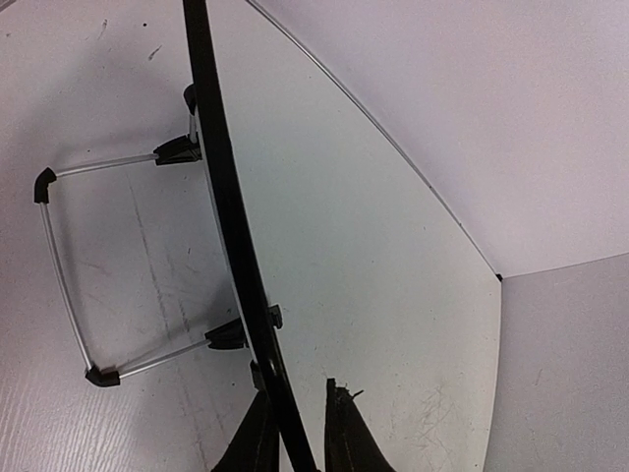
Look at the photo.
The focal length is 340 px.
Which object has the greater depth, the spot at pixel x=319, y=23 or the spot at pixel x=67, y=353?
[A] the spot at pixel x=67, y=353
[B] the spot at pixel x=319, y=23
Answer: [B] the spot at pixel x=319, y=23
Tell me the distance from the viewpoint to the spot at pixel x=182, y=56.
[A] 0.075 m
[B] 0.303 m
[C] 0.151 m
Answer: [B] 0.303 m
Which would the camera see as farther away: the spot at pixel x=530, y=93 or the spot at pixel x=571, y=358?
[A] the spot at pixel x=571, y=358
[B] the spot at pixel x=530, y=93
Answer: [A] the spot at pixel x=571, y=358
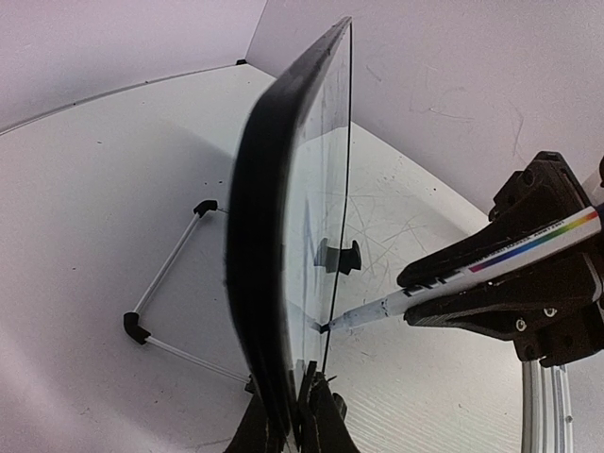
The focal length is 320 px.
Which object has the greater depth, the spot at pixel x=228, y=174 or the spot at pixel x=153, y=54?
[A] the spot at pixel x=153, y=54
[B] the spot at pixel x=228, y=174
Answer: [A] the spot at pixel x=153, y=54
Tell me the distance from the viewpoint to the spot at pixel x=43, y=404.
[A] 0.139 m
[B] 0.076 m
Answer: [A] 0.139 m
Which would the camera see as farther away: the spot at pixel x=473, y=71 or the spot at pixel x=491, y=380?
[A] the spot at pixel x=491, y=380
[B] the spot at pixel x=473, y=71
Answer: [B] the spot at pixel x=473, y=71
